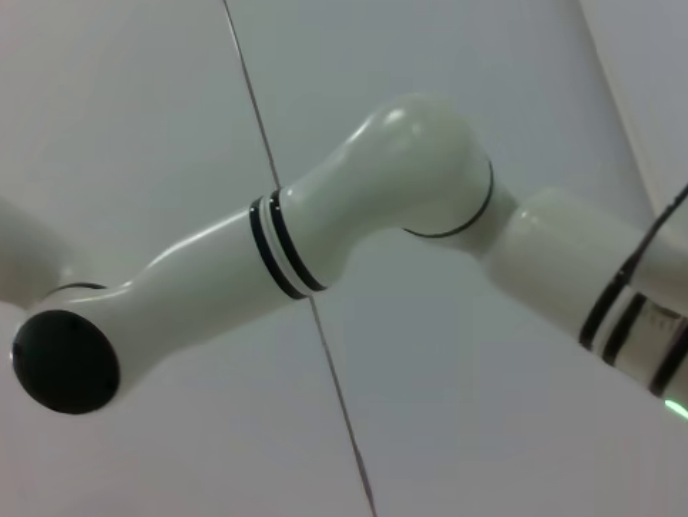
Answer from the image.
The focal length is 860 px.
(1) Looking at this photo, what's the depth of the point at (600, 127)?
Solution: 896mm
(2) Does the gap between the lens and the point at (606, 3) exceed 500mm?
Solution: yes
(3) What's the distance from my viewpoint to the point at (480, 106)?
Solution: 871mm
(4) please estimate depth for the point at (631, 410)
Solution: 856mm
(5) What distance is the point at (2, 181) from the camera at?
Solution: 777mm
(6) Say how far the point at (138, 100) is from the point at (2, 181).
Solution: 143mm
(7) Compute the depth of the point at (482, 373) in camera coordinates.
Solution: 832mm
